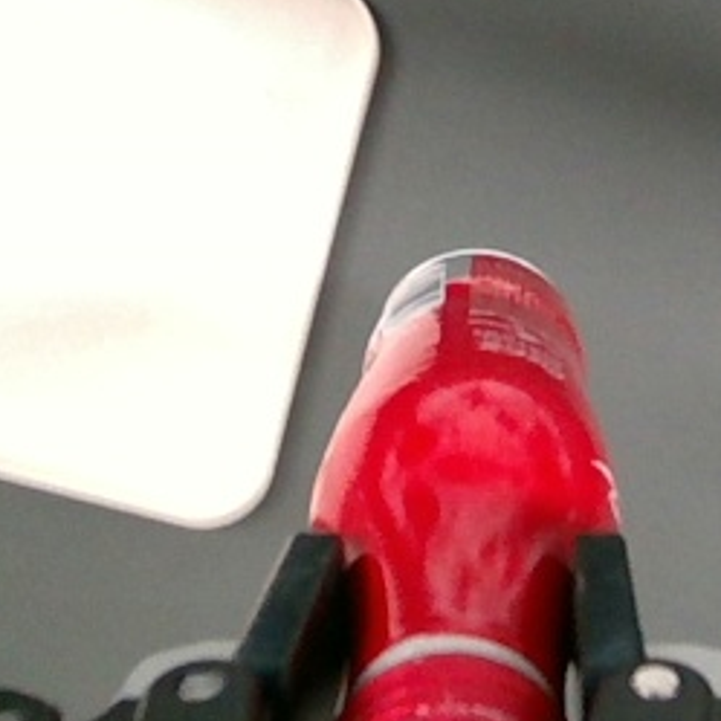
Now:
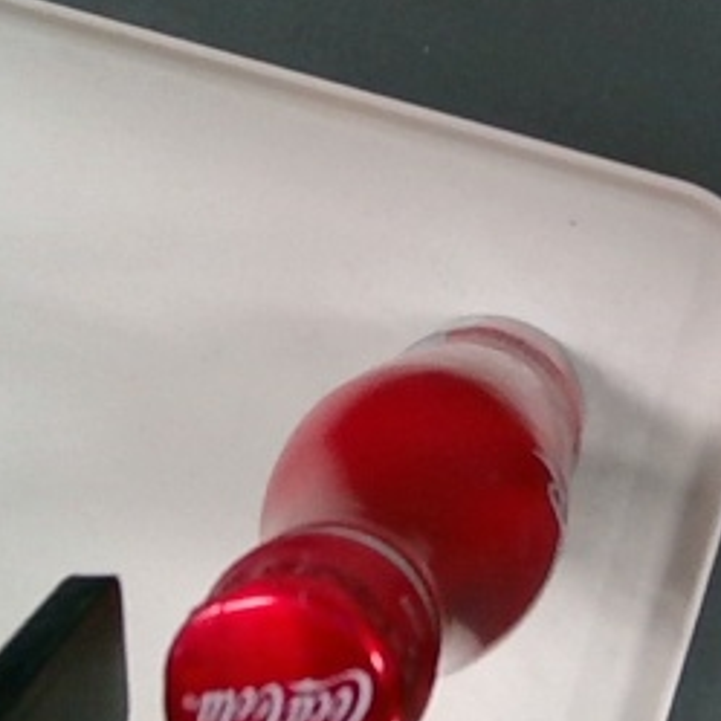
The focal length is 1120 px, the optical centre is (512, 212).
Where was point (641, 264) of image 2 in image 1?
[300, 24]
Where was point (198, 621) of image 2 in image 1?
moved
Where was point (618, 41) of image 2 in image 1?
out of view
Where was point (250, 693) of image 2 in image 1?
moved
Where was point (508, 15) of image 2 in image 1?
out of view
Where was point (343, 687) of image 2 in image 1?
moved
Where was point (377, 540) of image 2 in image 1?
moved
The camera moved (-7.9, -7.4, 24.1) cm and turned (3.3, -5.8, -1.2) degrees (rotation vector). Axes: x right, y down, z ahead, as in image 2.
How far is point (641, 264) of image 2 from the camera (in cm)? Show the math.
Same point in image 1: (300, 24)
Lens distortion: small
With the camera's turn undone = (300, 24) rotated by (-3.3, 5.8, 1.2) degrees = (420, 89)
Disparity in x = 420 - 641 = -221 px
Pixels from centre = 420 - 512 = -92 px
Depth = (focal length × move right - pixels from centre × move ahead) / disparity = (1120 × (-7.9) - (-92) × 24.1) / (-221) = (-8848 - (-2217.2)) / (-221) = -6630.8 / (-221) = 30.0 cm
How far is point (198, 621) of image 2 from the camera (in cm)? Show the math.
Same point in image 1: it moved, so can't triangulate
Estimated depth ≈ 12.4 cm
